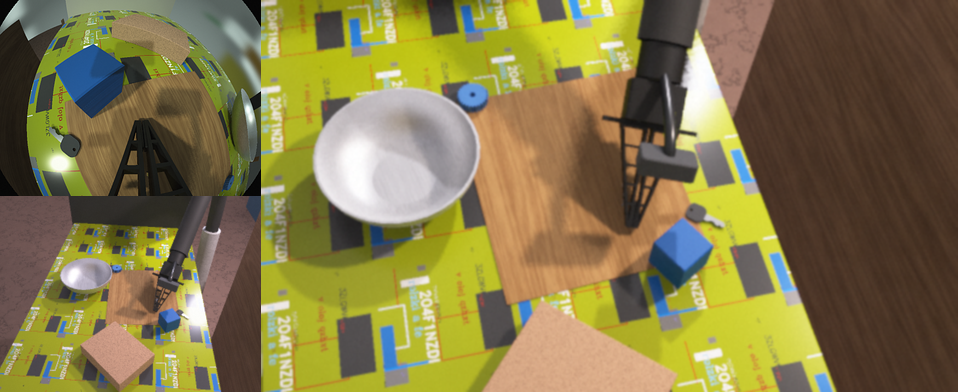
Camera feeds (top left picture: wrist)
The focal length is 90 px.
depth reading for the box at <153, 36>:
14.5 cm
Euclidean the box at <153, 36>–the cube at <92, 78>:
14.9 cm
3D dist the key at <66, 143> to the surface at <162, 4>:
73.1 cm
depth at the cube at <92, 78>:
6.4 cm
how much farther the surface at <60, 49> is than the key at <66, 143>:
7.1 cm
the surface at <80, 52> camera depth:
7.6 cm
